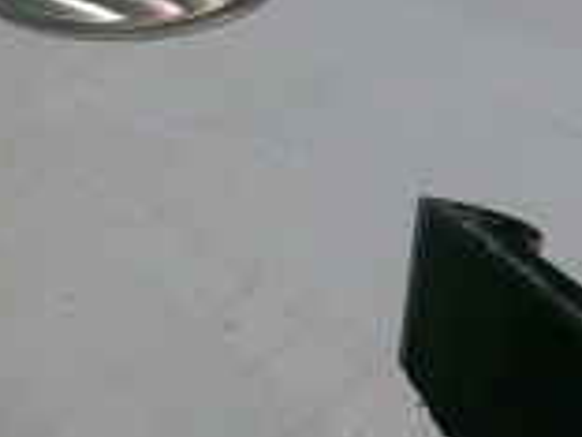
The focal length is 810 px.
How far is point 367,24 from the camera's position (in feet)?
1.143

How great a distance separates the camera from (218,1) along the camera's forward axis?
34.6cm

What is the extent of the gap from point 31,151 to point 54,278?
61 millimetres

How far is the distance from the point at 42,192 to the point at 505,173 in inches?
5.75

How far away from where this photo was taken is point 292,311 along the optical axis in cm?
22.3

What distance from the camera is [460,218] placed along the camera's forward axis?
0.098 meters

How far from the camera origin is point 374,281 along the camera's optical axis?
0.235 metres

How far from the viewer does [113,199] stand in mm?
248

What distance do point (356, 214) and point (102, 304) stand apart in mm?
84

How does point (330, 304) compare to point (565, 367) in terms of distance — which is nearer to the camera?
point (565, 367)

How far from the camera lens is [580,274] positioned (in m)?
0.248

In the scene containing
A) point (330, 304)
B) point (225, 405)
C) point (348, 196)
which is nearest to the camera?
point (225, 405)

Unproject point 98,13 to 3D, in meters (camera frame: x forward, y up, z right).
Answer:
(0.330, 0.086, -0.079)

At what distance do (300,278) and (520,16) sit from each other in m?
0.186

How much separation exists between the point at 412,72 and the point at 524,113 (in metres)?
0.042

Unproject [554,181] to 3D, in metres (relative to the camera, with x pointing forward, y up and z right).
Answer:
(0.280, 0.012, 0.079)

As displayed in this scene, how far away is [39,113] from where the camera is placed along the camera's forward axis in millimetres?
278

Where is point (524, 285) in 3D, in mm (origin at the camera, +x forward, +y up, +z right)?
(87, -7, 22)

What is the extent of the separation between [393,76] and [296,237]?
0.099 metres

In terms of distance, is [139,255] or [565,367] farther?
[139,255]

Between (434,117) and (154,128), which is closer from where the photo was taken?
(154,128)

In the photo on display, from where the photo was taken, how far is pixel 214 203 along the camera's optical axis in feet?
0.829

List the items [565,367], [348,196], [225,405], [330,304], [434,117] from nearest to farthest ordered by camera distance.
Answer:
[565,367] < [225,405] < [330,304] < [348,196] < [434,117]
